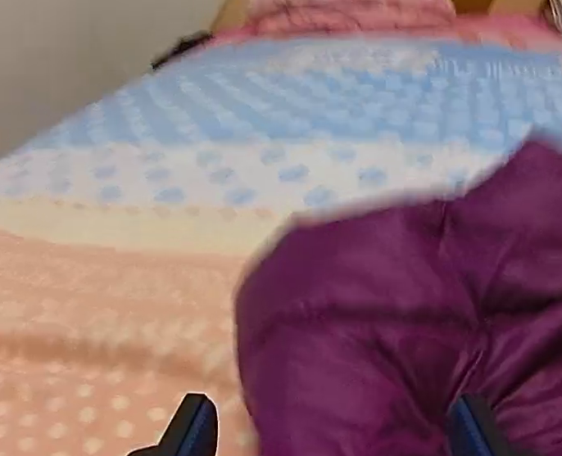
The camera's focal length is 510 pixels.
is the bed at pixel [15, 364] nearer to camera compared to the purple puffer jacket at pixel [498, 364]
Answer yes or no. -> No.
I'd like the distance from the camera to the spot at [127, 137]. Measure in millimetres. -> 641 millimetres.
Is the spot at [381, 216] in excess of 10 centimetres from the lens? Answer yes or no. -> Yes.
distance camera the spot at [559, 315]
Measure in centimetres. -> 14 centimetres.
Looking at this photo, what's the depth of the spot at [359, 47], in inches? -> 41 inches.
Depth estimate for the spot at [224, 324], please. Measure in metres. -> 0.30 metres.
